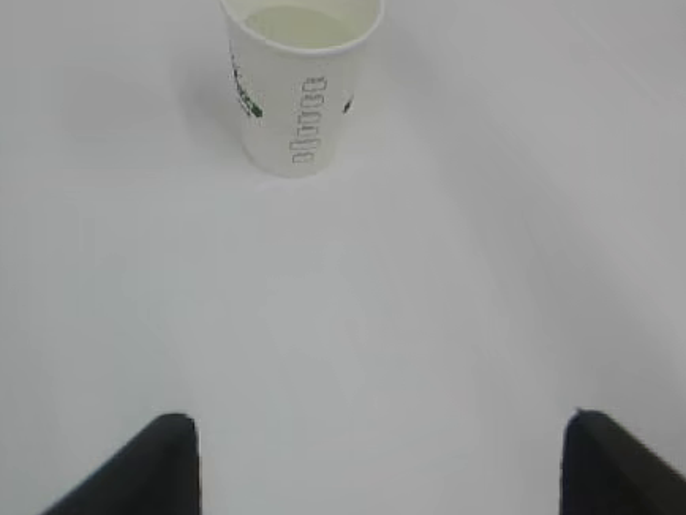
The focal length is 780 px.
Input: Compute the depth of the white bench @ 383,308 in camera coordinates.
Output: 43.2 cm.
Input: Estimate how far pixel 19,68 lies from pixel 383,481 in the physical scene.
Output: 34.0 cm.
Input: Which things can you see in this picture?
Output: There is a paper cup with liquid in it, a white surface, and two dark gripper fingers.
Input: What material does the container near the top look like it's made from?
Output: It looks like it is made of paper.
Input: How far from pixel 275,357 is the white bench @ 383,308?
Output: 6.7 cm.
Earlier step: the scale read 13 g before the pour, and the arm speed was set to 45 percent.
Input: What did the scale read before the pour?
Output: 13 g
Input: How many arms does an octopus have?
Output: Eight arms
Input: How far does pixel 267,92 sit from pixel 378,56?
Output: 15.3 cm.
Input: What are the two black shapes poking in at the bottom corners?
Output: They look like the fingers of the gripper holding the camera.
